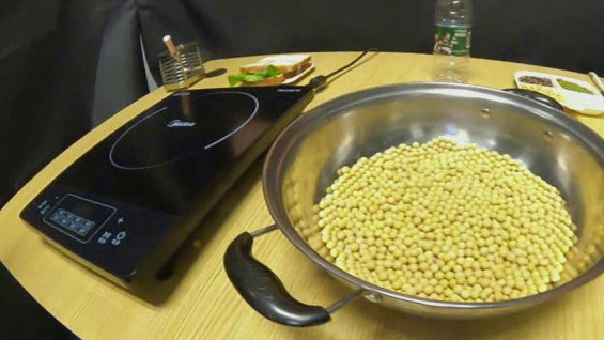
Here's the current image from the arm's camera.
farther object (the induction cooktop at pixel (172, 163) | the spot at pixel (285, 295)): The induction cooktop at pixel (172, 163).
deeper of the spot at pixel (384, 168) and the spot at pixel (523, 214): The spot at pixel (384, 168).
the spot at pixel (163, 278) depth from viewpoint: 26.3 cm.
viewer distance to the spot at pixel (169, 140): 37.5 cm.
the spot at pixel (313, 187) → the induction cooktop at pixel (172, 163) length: 14.9 cm.
